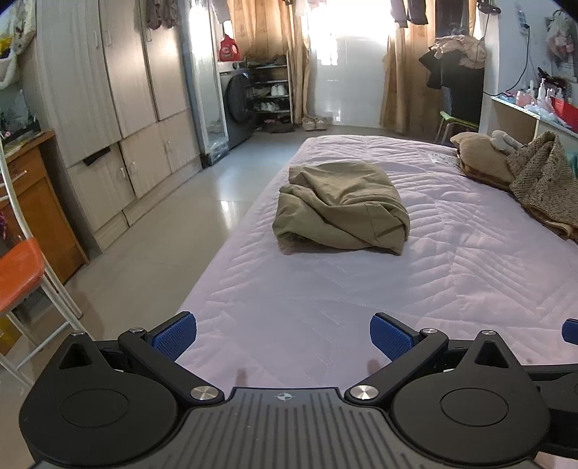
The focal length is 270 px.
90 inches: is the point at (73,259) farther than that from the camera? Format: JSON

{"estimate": false}

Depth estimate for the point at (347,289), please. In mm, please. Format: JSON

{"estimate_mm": 302}

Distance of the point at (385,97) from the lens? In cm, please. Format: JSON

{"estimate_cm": 250.9}

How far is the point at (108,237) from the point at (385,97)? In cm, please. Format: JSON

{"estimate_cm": 287.9}

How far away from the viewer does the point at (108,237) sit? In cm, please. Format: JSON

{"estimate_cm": 133.5}

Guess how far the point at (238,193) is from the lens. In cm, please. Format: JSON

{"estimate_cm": 172.0}

